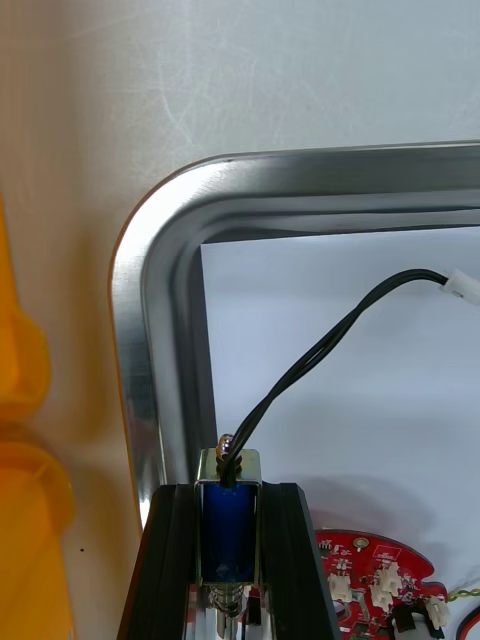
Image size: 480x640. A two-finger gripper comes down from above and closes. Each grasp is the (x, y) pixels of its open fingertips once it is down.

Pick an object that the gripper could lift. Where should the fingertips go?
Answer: [[308, 299], [351, 362]]

